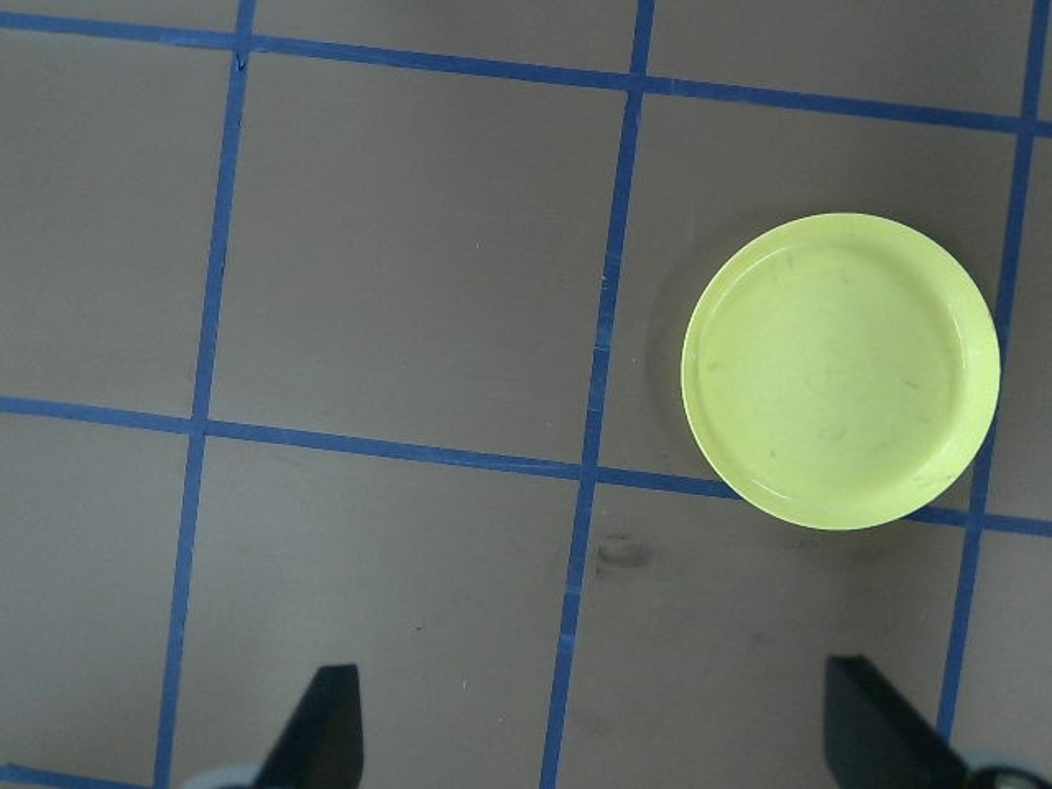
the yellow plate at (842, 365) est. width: 18 cm.
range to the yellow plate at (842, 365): 46 cm.
